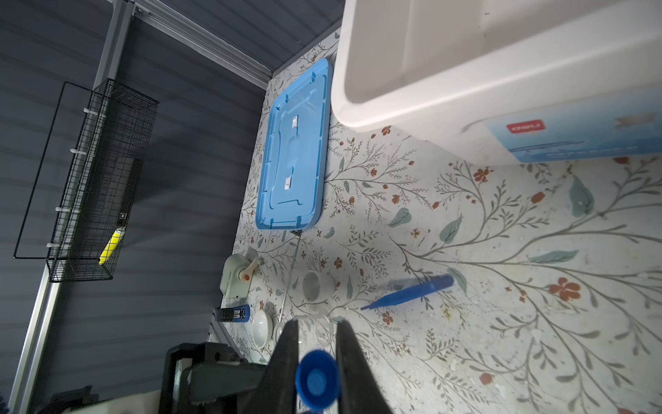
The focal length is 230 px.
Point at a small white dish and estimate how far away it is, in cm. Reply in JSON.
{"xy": [263, 325], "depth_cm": 46.9}
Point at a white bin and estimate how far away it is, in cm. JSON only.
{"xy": [509, 81], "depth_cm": 7.7}
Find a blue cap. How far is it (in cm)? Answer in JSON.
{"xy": [318, 381], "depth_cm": 7.1}
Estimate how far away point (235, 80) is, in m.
0.739
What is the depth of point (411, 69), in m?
0.186
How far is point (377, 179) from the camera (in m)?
0.333
